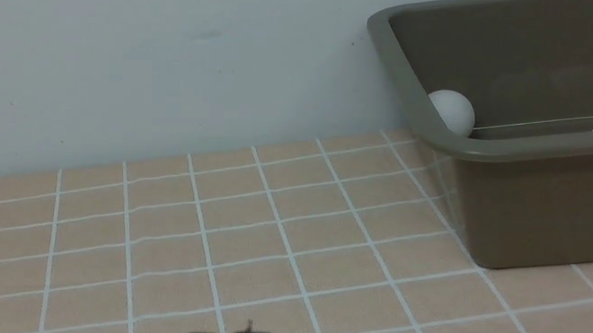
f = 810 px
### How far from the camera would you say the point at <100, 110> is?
~567 mm.

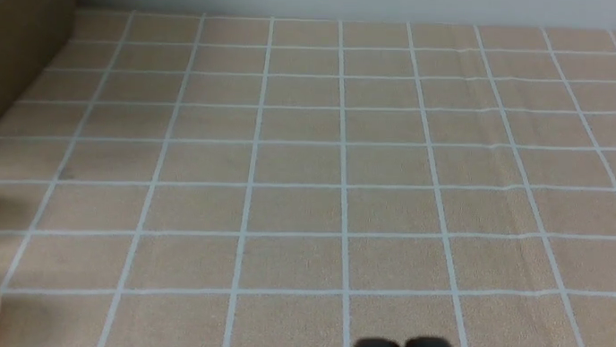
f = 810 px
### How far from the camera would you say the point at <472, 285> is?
~352 mm.

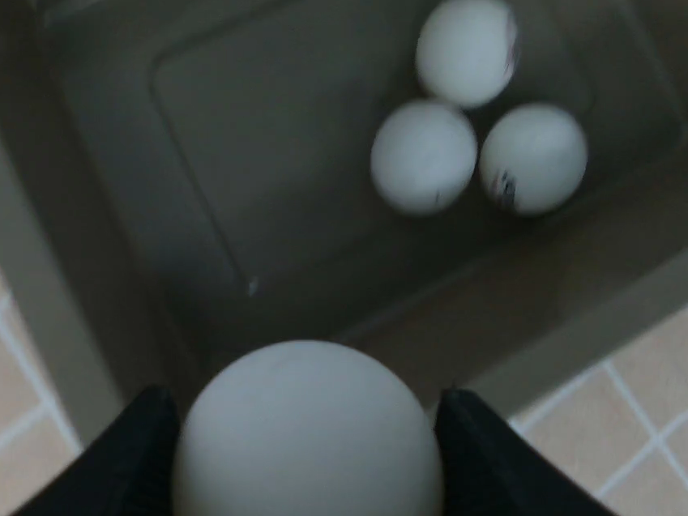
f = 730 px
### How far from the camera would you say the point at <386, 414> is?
~100 mm.

